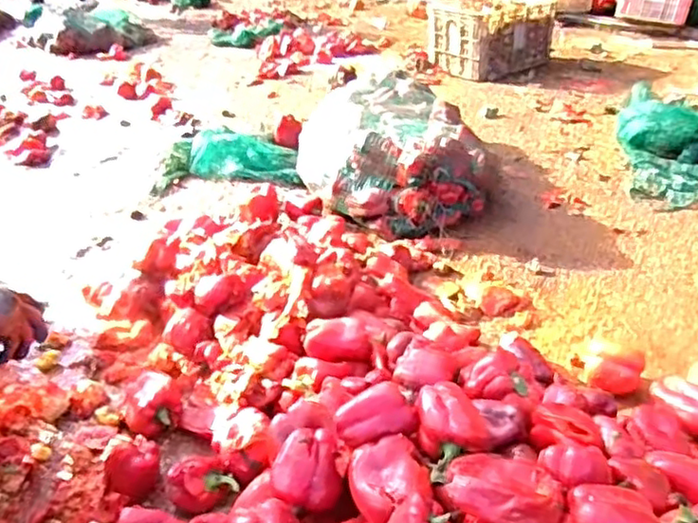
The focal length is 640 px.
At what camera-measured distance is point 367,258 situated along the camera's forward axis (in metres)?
1.12

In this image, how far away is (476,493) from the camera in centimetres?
50.4

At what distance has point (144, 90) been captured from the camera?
1.72 m

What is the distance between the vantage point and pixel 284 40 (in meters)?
1.92

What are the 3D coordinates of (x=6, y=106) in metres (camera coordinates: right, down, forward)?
(-0.837, -0.379, 1.605)

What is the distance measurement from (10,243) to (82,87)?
647 millimetres

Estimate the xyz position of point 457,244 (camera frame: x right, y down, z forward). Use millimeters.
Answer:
(210, -32, 1223)

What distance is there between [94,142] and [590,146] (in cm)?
115.6

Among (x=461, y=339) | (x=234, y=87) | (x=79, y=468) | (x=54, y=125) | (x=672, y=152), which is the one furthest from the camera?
(x=234, y=87)

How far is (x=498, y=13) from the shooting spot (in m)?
1.56

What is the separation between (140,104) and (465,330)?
1135 millimetres

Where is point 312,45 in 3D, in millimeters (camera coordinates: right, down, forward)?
(-106, -636, 1891)

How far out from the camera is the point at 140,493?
81.3 centimetres

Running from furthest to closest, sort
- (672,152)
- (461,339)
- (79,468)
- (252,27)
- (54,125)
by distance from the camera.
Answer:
1. (252,27)
2. (54,125)
3. (672,152)
4. (461,339)
5. (79,468)

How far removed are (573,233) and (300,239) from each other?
56.3cm

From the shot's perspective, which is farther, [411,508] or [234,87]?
[234,87]

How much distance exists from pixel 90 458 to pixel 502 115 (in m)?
1.18

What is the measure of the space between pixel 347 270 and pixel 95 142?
0.85 m

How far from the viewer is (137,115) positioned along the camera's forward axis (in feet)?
5.45

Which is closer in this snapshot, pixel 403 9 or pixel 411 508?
pixel 411 508

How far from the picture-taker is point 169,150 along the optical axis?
1.54 meters

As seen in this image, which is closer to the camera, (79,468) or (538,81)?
(79,468)

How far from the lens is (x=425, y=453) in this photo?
0.61 metres
